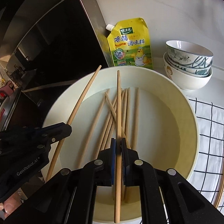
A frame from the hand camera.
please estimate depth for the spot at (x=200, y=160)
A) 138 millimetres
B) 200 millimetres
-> A
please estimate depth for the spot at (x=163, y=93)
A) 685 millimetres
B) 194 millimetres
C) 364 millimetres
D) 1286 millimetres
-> B
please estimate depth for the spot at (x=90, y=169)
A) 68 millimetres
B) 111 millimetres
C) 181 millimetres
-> A
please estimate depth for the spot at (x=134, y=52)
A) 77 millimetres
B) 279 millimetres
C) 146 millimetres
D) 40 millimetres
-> B
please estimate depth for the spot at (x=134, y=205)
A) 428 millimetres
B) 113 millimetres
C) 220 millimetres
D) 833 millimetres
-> B
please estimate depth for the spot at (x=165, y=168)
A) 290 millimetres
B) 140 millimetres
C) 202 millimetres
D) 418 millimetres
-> B
